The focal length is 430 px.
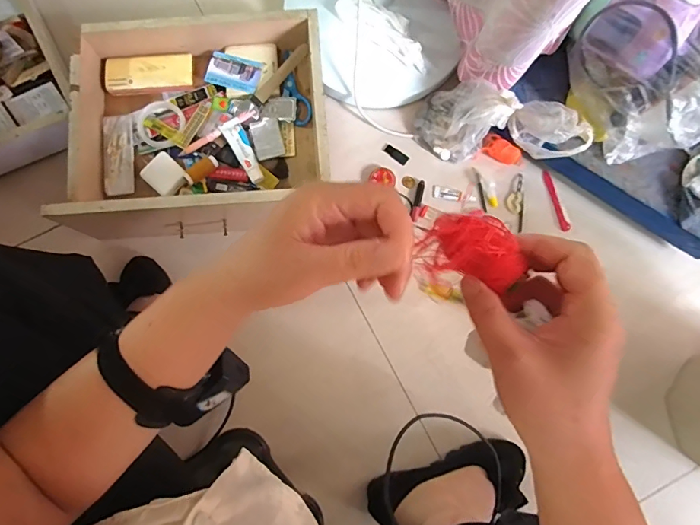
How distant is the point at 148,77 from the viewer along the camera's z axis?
0.66m

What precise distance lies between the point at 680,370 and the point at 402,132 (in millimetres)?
582

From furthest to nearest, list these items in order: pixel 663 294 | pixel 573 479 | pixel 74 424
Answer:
pixel 663 294
pixel 74 424
pixel 573 479

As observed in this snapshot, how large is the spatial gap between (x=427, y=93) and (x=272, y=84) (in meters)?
0.27

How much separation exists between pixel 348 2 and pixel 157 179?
1.424 feet

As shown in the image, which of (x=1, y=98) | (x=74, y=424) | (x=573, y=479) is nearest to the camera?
(x=573, y=479)

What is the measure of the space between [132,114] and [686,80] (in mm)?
777

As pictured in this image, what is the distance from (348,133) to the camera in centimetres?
75.3

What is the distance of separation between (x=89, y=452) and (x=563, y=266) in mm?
330

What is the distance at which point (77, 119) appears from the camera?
581 millimetres

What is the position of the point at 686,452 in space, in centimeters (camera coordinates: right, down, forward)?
(50.4, 28.8, 72.7)

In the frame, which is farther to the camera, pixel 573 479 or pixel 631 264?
pixel 631 264

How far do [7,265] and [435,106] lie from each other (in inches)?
26.11

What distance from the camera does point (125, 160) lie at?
639 millimetres

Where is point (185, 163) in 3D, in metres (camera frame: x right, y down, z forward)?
(-0.269, -0.159, 0.657)

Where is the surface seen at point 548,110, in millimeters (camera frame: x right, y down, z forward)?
(282, -222, 657)

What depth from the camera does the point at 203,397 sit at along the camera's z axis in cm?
32.9

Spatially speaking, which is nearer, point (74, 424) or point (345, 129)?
point (74, 424)

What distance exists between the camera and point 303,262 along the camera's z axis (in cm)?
23.0

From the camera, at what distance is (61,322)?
401 millimetres

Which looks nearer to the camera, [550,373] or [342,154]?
[550,373]

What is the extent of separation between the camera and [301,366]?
68.5cm

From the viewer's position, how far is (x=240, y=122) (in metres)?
0.66
